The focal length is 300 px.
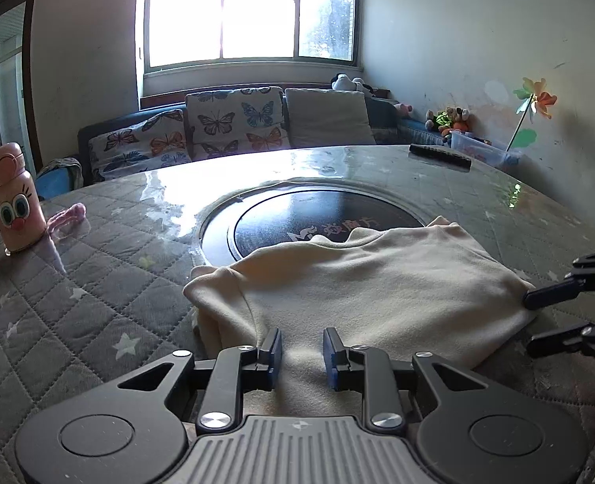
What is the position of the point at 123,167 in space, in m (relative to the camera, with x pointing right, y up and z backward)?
(-0.954, 0.425, -1.382)

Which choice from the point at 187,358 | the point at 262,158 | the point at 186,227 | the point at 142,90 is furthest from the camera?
the point at 142,90

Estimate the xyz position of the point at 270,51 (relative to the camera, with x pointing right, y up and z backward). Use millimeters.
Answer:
(-266, 1824, -2378)

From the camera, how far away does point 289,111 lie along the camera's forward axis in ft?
5.936

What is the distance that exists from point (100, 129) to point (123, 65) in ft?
1.504

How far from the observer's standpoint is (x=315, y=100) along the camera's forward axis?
71.80 inches

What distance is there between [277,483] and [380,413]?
3.2cm

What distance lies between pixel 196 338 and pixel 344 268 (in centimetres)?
12.3

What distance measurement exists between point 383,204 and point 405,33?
2.491m

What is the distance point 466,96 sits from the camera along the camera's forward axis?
5.392 ft

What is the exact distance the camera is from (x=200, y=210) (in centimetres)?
36.7

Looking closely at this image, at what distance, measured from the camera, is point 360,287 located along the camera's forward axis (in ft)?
0.695

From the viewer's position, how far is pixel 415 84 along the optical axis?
2070 mm

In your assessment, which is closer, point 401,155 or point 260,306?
point 260,306

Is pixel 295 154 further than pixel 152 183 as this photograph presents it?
Yes

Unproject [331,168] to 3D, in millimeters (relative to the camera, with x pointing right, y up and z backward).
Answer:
(61, 132, -516)

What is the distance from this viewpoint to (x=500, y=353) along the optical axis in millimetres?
175

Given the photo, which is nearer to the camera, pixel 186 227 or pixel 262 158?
pixel 186 227

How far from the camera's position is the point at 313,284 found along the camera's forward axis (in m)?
0.213

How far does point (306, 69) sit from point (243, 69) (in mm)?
607

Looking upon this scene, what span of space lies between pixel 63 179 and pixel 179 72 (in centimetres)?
145.0

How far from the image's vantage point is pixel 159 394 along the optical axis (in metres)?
0.064

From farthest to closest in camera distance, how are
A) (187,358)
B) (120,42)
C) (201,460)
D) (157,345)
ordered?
1. (120,42)
2. (157,345)
3. (187,358)
4. (201,460)
